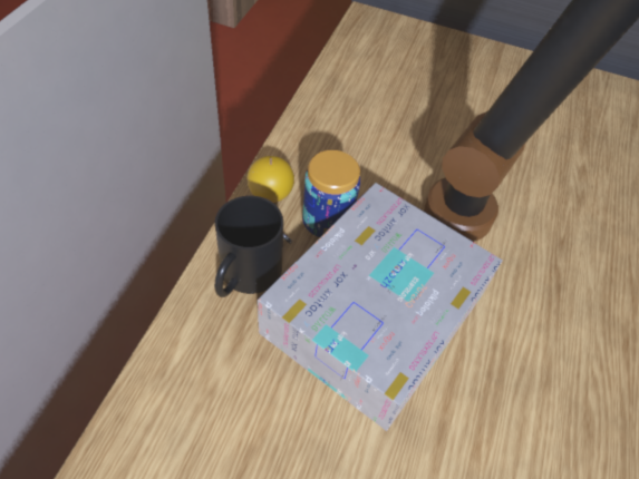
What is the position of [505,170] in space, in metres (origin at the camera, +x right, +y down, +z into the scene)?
(0.224, -0.082, 0.678)

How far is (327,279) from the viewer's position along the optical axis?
2.091 feet

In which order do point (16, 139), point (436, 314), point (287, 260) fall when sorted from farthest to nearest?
point (16, 139), point (287, 260), point (436, 314)

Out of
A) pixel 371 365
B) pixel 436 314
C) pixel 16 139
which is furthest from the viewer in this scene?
pixel 16 139

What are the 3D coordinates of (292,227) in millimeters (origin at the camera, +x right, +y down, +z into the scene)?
(-36, -16, 776)

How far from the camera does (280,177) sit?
0.76 meters

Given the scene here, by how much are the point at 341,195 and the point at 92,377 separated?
3.001 ft

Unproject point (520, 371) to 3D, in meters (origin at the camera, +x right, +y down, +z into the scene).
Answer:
(0.239, 0.157, 0.674)

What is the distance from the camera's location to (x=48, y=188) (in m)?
0.95

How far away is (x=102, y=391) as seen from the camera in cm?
140.4

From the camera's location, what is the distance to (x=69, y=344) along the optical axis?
1183mm

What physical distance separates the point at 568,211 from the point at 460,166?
24.5 centimetres

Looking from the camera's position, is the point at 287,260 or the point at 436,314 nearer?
the point at 436,314

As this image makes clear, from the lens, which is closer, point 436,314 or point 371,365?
point 371,365

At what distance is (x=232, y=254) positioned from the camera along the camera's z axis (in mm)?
644

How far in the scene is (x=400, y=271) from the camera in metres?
0.65

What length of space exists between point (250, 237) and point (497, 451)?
38.8 centimetres

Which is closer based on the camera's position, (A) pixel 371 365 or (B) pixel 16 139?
(A) pixel 371 365

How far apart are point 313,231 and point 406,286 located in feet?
0.56

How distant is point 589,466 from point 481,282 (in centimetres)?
22.7

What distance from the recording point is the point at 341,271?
2.115 feet

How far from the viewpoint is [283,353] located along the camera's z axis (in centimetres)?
66.7

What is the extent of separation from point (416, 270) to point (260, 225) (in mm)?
205
